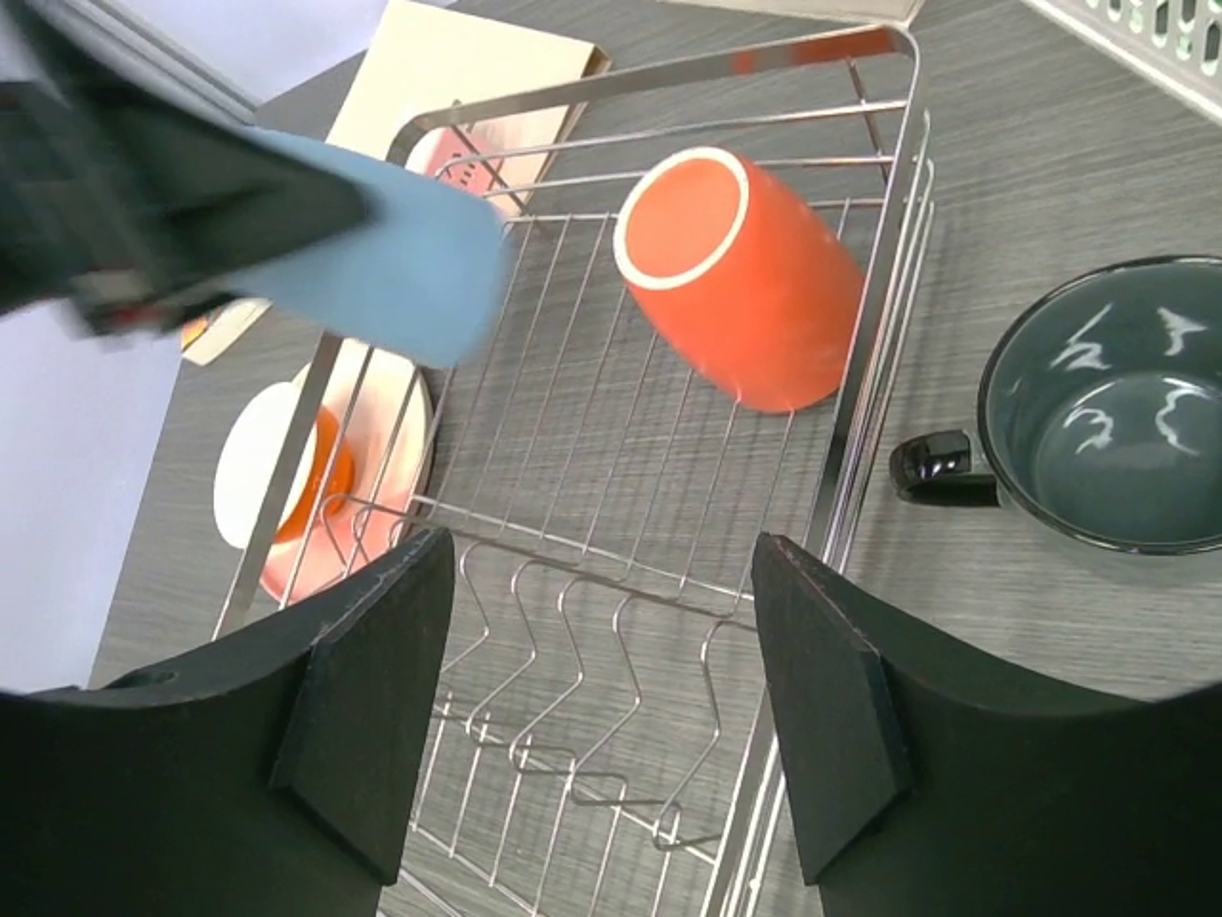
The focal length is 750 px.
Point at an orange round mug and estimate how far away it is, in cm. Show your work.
Position in the image: (732, 266)
Endpoints: (674, 348), (812, 210)
Size in the image = sqrt((812 - 674)^2 + (348 - 210)^2) = 195 px
Actual size ≈ 7.5 cm
Depth = focal length * actual size / size in the image = 750 * 7.5 / 195 = 28.8 cm
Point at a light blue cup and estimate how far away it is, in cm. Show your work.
Position in the image: (409, 285)
Endpoints: (335, 330), (394, 167)
Size in the image = sqrt((394 - 335)^2 + (330 - 167)^2) = 173 px
Actual size ≈ 6.3 cm
Depth = focal length * actual size / size in the image = 750 * 6.3 / 173 = 27.3 cm
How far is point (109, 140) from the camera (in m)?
0.205
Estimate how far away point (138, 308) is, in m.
0.226
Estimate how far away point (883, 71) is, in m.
0.390
